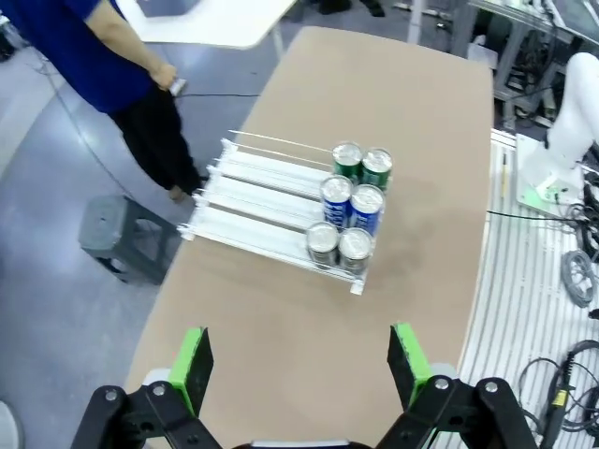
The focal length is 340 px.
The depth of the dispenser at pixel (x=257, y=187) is 71 cm.
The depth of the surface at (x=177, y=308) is 63 cm.
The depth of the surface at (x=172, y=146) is 129 cm.
